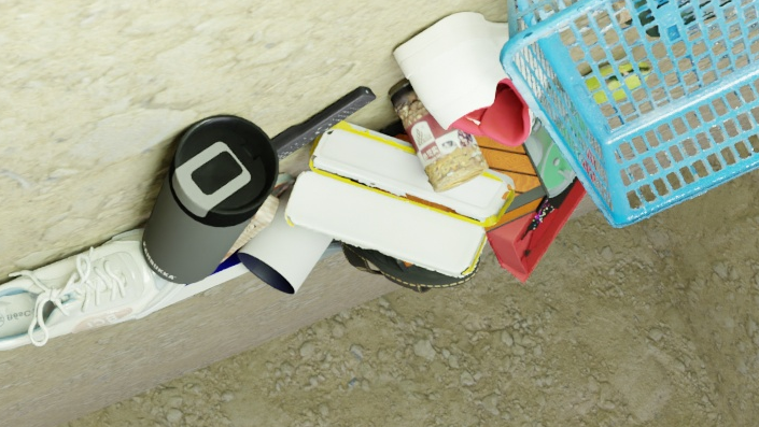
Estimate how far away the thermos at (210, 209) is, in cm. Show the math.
Edge pixels: (240, 117), (177, 283)
Actual span across the view: about 15.8 cm
Span in pixels = sqrt((240 - 177)^2 + (283 - 117)^2) = 178 px
Focal length: about 990 px
Depth = focal length * actual span / span in pixels = 990 * 15.8 / 178 = 87.9 cm
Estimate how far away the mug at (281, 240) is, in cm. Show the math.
Edge pixels: (293, 183), (238, 255)
Actual span across the view: about 10.3 cm
Span in pixels = sqrt((293 - 238)^2 + (255 - 183)^2) = 91 px
Depth = focal length * actual span / span in pixels = 990 * 10.3 / 91 = 112.1 cm
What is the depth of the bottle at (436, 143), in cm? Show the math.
Edge pixels: (406, 79), (458, 185)
Actual span across the view: about 11.1 cm
Span in pixels = sqrt((458 - 406)^2 + (185 - 79)^2) = 118 px
Depth = focal length * actual span / span in pixels = 990 * 11.1 / 118 = 93.1 cm
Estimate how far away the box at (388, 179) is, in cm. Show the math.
Edge pixels: (298, 175), (485, 240)
Actual span across the view: about 19.7 cm
Span in pixels = sqrt((485 - 298)^2 + (240 - 175)^2) = 198 px
Depth = focal length * actual span / span in pixels = 990 * 19.7 / 198 = 98.5 cm
